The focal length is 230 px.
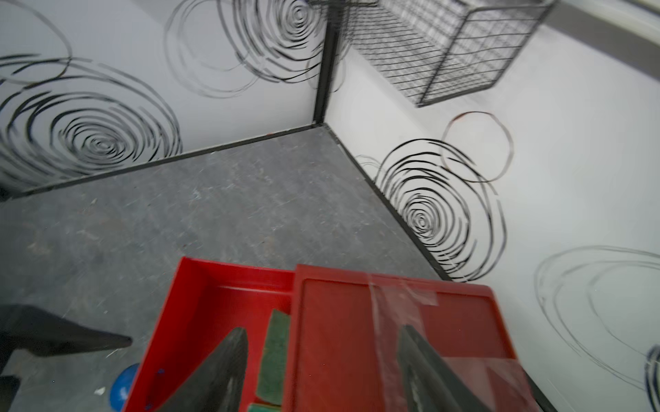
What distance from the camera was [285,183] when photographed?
555mm

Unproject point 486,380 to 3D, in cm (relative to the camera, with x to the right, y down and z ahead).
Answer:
(13.2, 13.3, 18.7)

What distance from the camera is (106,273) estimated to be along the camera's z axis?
0.382m

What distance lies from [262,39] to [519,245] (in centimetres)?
64.0

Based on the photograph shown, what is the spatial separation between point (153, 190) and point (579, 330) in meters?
0.792

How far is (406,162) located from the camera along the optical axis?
539 mm

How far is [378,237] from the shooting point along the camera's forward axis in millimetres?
518

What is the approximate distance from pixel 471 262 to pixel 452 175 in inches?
6.84

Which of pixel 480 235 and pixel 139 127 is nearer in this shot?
pixel 480 235

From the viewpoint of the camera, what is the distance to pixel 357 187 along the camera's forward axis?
0.590 meters

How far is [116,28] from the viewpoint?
39.1cm

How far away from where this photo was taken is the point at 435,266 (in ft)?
1.708

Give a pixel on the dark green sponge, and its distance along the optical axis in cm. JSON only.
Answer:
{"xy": [277, 353], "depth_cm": 21.5}

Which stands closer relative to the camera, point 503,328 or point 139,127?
point 503,328

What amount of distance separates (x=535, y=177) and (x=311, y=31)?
54.1cm

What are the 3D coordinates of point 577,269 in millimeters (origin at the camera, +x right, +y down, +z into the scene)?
(377, 89, 342)

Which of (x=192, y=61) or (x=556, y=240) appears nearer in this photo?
(x=556, y=240)

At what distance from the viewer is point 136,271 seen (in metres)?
0.392
